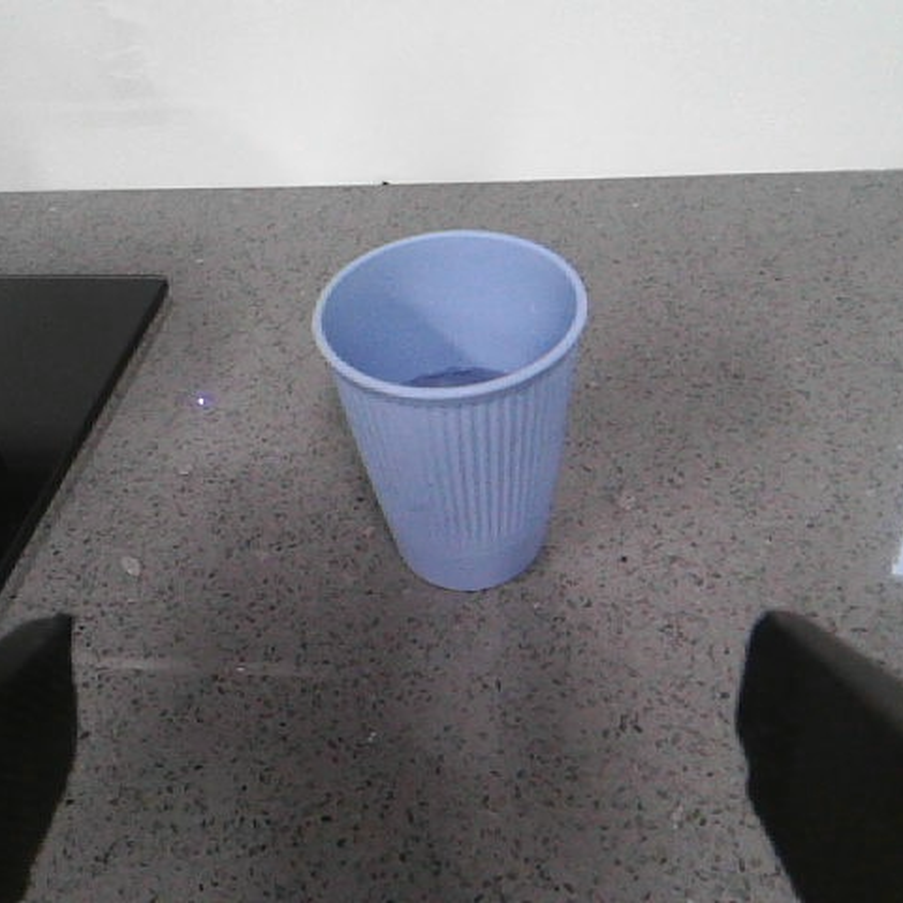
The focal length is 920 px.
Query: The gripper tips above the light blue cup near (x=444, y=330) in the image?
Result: No.
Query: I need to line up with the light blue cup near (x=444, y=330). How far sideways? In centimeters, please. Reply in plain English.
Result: I need to move sideways to line up with the light blue cup near (x=444, y=330), and the move is 1.1 cm to the right.
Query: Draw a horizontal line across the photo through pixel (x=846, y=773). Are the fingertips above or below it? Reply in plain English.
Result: The fingertips appear above pixel (x=846, y=773) in the photo.
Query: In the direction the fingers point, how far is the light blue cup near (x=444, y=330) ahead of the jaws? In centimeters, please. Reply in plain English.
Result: The remaining forward travel before the fingers are even with the light blue cup near (x=444, y=330) is 21.7 cm.
